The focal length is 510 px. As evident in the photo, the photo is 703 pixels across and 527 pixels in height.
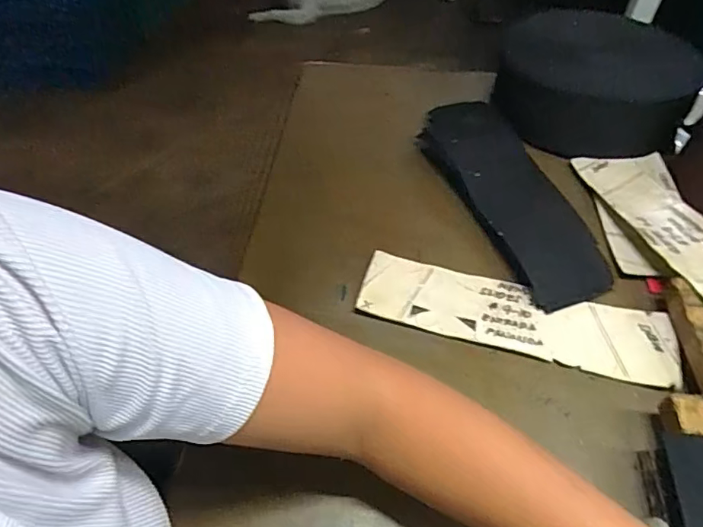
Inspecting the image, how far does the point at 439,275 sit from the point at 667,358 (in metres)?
0.21

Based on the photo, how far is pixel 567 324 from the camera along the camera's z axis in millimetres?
466

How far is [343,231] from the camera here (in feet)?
1.77

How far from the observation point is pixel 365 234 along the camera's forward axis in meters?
0.53

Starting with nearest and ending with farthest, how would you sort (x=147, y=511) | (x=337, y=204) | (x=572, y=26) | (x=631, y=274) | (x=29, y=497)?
1. (x=29, y=497)
2. (x=147, y=511)
3. (x=631, y=274)
4. (x=337, y=204)
5. (x=572, y=26)

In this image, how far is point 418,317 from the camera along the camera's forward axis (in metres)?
0.47

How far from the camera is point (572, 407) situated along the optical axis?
0.42 m

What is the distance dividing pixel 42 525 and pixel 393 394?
17.5 cm

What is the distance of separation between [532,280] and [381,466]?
27.2 cm

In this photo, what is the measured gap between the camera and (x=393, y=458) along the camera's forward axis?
0.29 m

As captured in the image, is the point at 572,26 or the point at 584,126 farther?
the point at 572,26

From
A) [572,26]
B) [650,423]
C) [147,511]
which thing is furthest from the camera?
[572,26]

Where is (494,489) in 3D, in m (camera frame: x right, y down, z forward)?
(0.081, 0.127, 0.284)

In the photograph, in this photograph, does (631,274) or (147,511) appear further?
(631,274)

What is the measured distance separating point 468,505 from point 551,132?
480mm

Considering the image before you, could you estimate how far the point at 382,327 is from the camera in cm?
46.4

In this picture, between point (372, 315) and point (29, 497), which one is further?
point (372, 315)

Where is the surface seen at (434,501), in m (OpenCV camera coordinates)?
(0.048, 0.138, 0.295)

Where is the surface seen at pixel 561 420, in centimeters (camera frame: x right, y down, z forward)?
(17.2, 12.8, 41.2)

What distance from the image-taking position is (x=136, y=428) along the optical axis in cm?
22.3

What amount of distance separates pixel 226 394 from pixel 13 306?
0.315 ft

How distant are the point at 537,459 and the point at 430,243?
0.27 metres

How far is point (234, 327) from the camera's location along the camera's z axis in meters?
0.24
